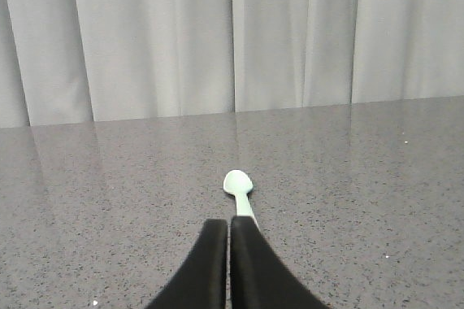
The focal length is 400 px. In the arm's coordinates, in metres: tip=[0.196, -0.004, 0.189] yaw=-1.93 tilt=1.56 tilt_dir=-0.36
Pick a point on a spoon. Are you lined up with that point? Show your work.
Spoon: pixel (237, 182)
Spot straight below the gripper: below the image
Offset right in the image ≈ 0.015 m
Offset up in the image ≈ 0.297 m
Image right, in the arm's axes = (cos(yaw), sin(yaw)) = (cos(-1.93), sin(-1.93)) = (-0.352, -0.936)
Image up, in the arm's axes = (-sin(yaw), cos(yaw)) = (0.936, -0.352)
Move = offset right · image right + offset up · image up = 0.015 · (-0.352, -0.936) + 0.297 · (0.936, -0.352) = (0.273, -0.119) m
Target = tip + move = (0.196, -0.004) + (0.273, -0.119) = (0.469, -0.123) m
Length of the move = √(0.273² + (-0.119)²) = 0.298 m
Lined up (within 0.02 m)? 0.298 ≥ 0.02, so no
